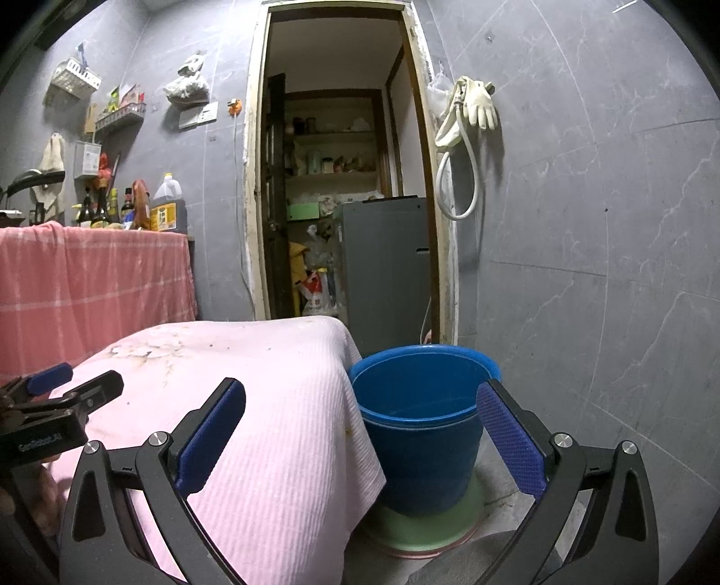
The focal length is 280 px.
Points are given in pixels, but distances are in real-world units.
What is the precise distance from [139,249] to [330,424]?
64.8cm

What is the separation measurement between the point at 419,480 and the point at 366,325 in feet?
3.452

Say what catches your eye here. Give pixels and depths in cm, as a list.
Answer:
- blue bucket (419, 423): 32.2 cm
- grey tiled wall (585, 270): 48.2 cm

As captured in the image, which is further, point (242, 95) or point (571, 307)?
point (242, 95)

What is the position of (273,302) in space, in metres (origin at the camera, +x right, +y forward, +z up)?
(-0.348, 1.120, -0.010)

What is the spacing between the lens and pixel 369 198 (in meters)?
2.193

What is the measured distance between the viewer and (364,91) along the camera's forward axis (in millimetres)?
1952

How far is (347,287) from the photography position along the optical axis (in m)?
1.361

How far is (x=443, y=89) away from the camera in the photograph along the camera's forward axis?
2.711 ft

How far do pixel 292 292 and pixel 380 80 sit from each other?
1.946m

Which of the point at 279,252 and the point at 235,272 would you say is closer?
the point at 235,272

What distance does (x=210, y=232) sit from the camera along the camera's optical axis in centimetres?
88.4

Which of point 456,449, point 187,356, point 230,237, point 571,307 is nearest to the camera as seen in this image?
point 187,356

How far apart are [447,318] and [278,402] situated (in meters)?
0.938

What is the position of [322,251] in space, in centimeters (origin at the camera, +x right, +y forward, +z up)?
(-25.1, 195.6, 35.1)

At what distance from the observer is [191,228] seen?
867 mm

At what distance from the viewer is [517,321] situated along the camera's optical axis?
0.784 meters

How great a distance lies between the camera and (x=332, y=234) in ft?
5.598
